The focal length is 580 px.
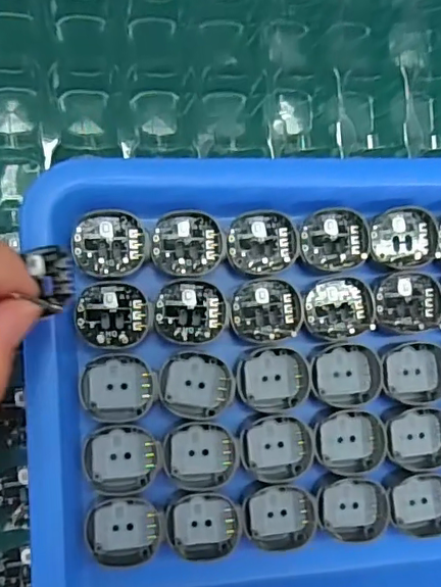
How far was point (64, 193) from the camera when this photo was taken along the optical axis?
0.204 metres

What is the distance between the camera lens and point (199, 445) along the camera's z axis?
0.717 feet

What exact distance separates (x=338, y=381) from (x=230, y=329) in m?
0.049

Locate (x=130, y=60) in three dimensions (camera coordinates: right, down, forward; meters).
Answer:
(-0.041, -0.106, 0.264)

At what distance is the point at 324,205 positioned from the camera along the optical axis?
23.4 cm

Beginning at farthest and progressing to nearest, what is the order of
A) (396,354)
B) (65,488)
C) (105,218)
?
(396,354), (105,218), (65,488)

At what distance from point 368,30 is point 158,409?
20.4cm

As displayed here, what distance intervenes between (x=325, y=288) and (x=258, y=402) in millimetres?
53

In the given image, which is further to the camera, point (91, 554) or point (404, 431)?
point (404, 431)

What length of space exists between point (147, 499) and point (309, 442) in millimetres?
67

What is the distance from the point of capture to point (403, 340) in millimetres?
238

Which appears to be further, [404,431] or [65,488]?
[404,431]

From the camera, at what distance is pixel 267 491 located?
222mm

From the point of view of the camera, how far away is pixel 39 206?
7.85 inches

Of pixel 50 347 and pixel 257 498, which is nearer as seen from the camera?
pixel 50 347

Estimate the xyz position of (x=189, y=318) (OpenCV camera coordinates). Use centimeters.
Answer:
(-1.2, 0.9, 22.1)

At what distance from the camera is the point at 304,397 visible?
22.8 cm

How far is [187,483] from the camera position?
0.216m

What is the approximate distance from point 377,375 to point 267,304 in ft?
0.177

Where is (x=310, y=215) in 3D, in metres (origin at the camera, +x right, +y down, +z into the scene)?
(0.036, -0.031, 0.233)

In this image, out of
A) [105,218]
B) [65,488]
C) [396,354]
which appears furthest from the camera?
[396,354]

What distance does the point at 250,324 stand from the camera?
0.225 meters

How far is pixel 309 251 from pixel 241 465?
0.088 m
